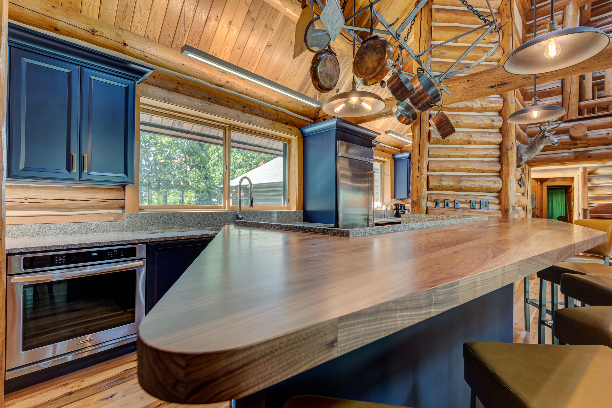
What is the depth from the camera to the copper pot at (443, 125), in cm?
260.5
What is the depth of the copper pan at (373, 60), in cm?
162.1
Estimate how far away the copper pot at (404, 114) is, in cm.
226.4
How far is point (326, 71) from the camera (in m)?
1.751
